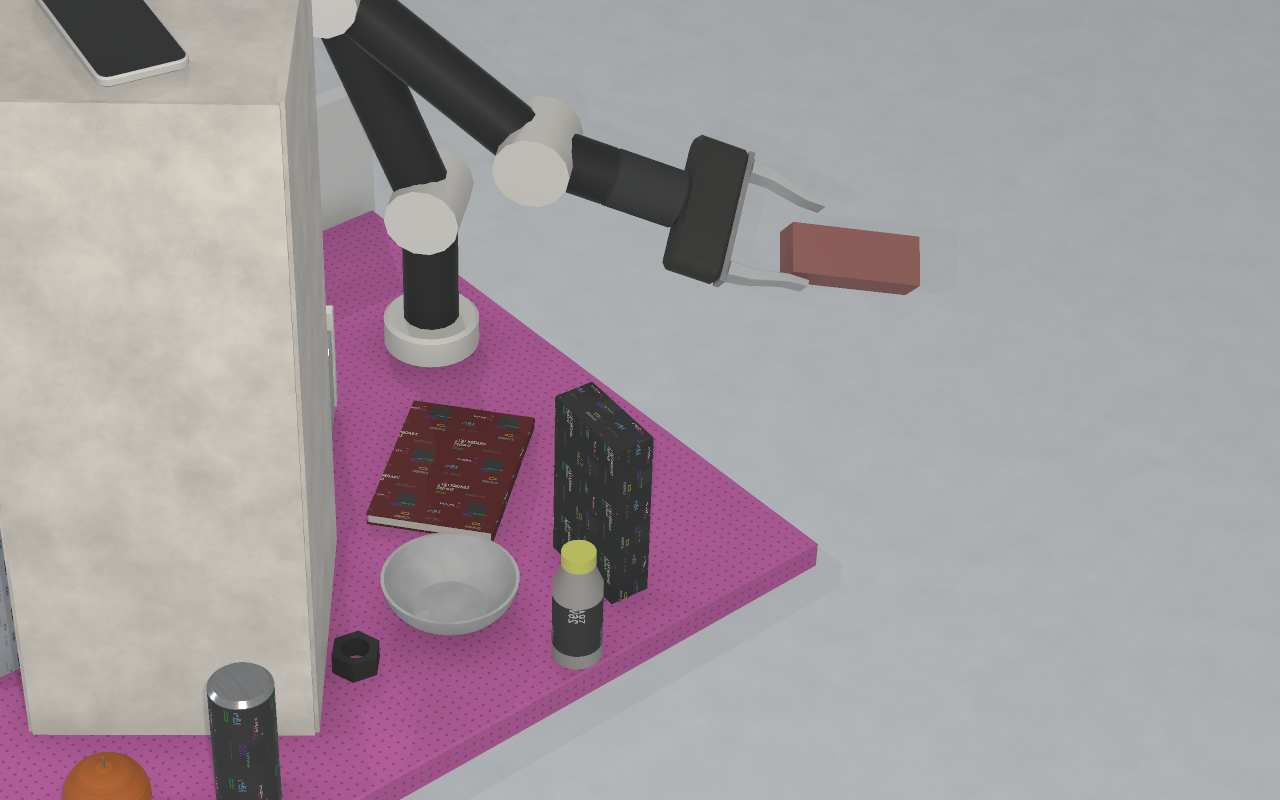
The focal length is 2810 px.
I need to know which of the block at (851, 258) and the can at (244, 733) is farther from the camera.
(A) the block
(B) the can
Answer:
(A)
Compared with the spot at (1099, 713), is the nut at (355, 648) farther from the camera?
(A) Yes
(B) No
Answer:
(B)
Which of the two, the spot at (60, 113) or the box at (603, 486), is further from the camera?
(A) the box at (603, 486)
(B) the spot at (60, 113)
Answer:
(A)
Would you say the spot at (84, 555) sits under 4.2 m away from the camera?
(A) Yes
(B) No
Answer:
(A)
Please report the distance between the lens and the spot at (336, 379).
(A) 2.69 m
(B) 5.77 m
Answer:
(A)
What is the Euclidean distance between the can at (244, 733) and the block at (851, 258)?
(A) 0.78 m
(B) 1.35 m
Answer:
(A)
